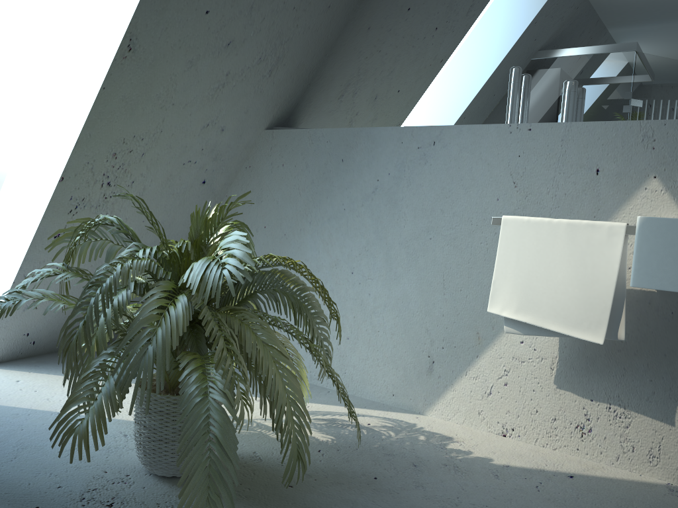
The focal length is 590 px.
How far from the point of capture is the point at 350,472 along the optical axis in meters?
1.93

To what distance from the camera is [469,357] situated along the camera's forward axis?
2.39 metres

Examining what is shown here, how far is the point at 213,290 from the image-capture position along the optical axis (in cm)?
147

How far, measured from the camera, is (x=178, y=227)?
121 inches

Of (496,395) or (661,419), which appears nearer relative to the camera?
(661,419)

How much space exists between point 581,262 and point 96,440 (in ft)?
5.03

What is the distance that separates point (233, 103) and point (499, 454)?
1.86 meters

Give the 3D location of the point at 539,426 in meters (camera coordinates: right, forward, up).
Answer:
(0.77, 2.24, -0.66)

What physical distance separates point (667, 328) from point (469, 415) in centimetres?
82

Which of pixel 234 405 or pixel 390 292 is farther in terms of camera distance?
pixel 390 292

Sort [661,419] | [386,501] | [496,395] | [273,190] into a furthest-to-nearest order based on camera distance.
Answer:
[273,190]
[496,395]
[661,419]
[386,501]

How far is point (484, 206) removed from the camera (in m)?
2.33

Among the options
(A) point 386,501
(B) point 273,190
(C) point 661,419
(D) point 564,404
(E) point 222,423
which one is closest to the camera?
(E) point 222,423

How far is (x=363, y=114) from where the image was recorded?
277cm

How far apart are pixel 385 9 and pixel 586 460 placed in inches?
81.6

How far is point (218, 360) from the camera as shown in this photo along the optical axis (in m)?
1.44

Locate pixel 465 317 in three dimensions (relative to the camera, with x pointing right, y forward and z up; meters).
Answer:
(0.51, 2.40, -0.26)

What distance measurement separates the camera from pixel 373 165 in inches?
103

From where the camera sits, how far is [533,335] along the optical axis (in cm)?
208

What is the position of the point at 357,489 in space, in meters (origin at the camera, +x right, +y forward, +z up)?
(0.06, 1.81, -0.73)

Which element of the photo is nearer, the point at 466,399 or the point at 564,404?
the point at 564,404

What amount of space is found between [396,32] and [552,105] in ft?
2.64

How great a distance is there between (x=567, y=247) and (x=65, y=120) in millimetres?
1941
